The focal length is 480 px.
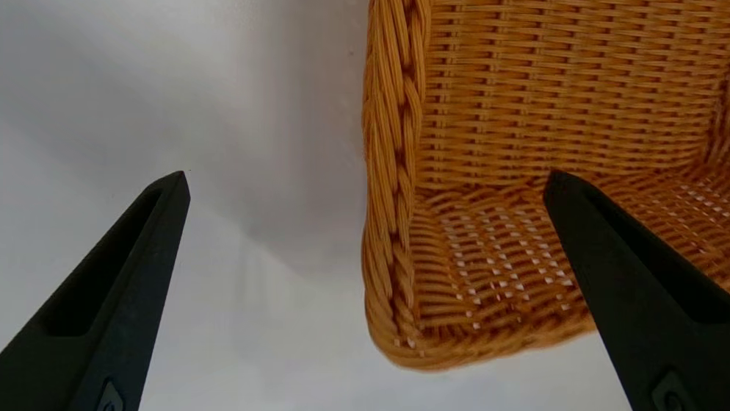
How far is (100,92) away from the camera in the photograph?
7.03 inches

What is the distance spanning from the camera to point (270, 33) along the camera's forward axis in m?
0.195

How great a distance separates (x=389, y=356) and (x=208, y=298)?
0.344ft

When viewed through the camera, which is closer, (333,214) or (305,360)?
(333,214)

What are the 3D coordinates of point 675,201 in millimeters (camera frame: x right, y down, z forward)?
(177, -3, 279)

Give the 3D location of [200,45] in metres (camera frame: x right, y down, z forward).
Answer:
(-0.066, -0.064, 0.186)

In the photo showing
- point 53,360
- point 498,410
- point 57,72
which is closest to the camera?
point 53,360

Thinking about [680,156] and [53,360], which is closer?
[53,360]

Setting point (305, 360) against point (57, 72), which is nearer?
point (57, 72)

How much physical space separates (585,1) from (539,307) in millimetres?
151

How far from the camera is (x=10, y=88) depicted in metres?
0.167

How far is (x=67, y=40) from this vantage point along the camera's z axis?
16.8cm

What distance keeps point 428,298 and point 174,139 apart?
124 millimetres

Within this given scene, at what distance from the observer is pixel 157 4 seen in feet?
0.575

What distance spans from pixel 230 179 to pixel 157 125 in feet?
0.128

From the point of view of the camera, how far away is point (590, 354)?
1.215 feet

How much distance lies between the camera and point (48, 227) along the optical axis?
0.621ft

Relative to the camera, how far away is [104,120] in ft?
0.599

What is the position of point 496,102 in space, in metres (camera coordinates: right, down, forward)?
(0.065, -0.051, 0.240)

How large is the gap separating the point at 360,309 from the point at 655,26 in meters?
0.219

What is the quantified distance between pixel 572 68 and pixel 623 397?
310mm

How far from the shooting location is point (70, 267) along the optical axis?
199mm

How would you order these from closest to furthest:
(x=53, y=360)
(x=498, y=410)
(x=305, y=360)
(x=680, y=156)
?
(x=53, y=360) → (x=305, y=360) → (x=680, y=156) → (x=498, y=410)
